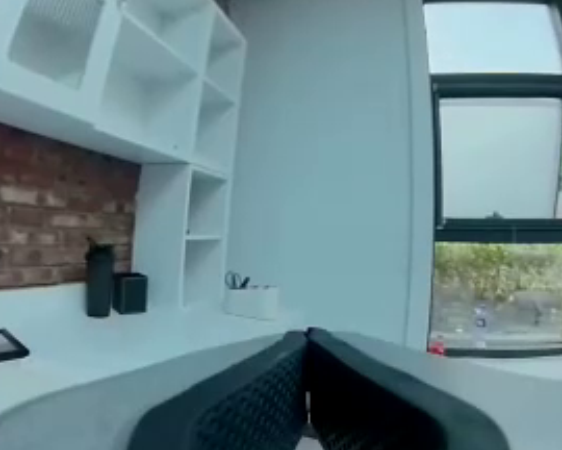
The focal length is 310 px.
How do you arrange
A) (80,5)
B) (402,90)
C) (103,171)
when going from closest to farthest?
(80,5) < (103,171) < (402,90)

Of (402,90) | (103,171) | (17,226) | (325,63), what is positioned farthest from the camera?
(325,63)

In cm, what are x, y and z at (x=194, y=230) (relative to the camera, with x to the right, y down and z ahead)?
(-36.1, 2.6, 130.6)

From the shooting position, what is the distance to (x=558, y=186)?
1.414m

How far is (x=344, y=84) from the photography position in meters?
1.435

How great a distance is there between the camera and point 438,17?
158.0 centimetres

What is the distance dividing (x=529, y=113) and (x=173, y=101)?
6.206 feet

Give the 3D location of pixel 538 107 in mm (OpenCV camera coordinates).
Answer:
(1513, -641, 1437)

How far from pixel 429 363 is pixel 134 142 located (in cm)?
86.4

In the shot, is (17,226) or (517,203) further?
(517,203)

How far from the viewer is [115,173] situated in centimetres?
107.4

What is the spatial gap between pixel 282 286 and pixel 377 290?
1.427 feet

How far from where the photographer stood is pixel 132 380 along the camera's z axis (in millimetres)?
82

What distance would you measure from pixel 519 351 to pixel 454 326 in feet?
1.161

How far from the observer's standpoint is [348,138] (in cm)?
142.0

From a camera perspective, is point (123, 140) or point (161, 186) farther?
point (161, 186)

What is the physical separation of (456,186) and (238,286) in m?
1.273

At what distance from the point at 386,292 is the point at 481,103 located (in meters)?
1.227

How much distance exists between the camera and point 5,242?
2.366ft

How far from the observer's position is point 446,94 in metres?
1.555

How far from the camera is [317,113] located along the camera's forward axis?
4.819ft

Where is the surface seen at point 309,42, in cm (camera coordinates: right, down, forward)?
(14.7, -97.1, 150.0)

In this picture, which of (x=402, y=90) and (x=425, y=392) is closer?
(x=425, y=392)
